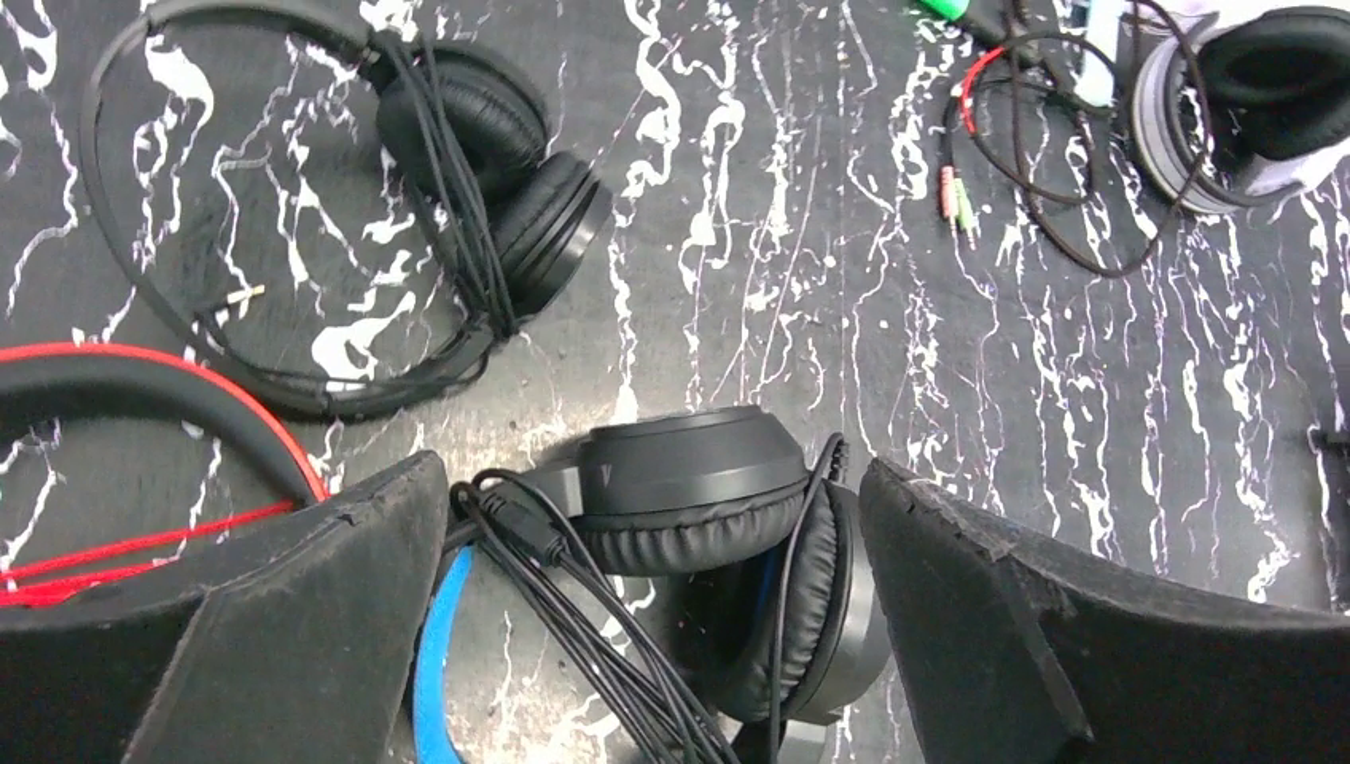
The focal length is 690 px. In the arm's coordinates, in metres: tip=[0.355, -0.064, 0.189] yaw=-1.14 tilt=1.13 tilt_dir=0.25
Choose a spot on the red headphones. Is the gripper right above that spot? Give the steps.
Red headphones: pixel (67, 381)
Where the gripper would land: (547, 498)
Gap right in the picture ≈ -0.156 m
Gap up in the picture ≈ 0.036 m
Picture right, in the arm's axes = (cos(yaw), sin(yaw)) = (cos(-1.14), sin(-1.14)) = (0.418, -0.909)
Picture up, in the arm's axes = (-sin(yaw), cos(yaw)) = (0.909, 0.418)
Move = gap right × picture right + gap up × picture up = -0.156 × (0.418, -0.909) + 0.036 × (0.909, 0.418) = (-0.032, 0.157) m
Target = tip + move = (0.355, -0.064) + (-0.032, 0.157) = (0.323, 0.093) m
Length of the move = √((-0.032)² + 0.157²) = 0.160 m
Lined up (within 0.02 m)? 0.160 ≥ 0.02, so no
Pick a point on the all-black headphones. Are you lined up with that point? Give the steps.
All-black headphones: pixel (462, 118)
Where the gripper would land: (547, 498)
Gap right in the picture ≈ -0.039 m
Gap up in the picture ≈ 0.142 m
Picture right, in the arm's axes = (cos(yaw), sin(yaw)) = (cos(-1.14), sin(-1.14)) = (0.418, -0.909)
Picture up, in the arm's axes = (-sin(yaw), cos(yaw)) = (0.909, 0.418)
Move = gap right × picture right + gap up × picture up = -0.039 × (0.418, -0.909) + 0.142 × (0.909, 0.418) = (0.113, 0.095) m
Target = tip + move = (0.355, -0.064) + (0.113, 0.095) = (0.468, 0.031) m
Length of the move = √(0.113² + 0.095²) = 0.148 m
Lined up (within 0.02 m)? 0.148 ≥ 0.02, so no
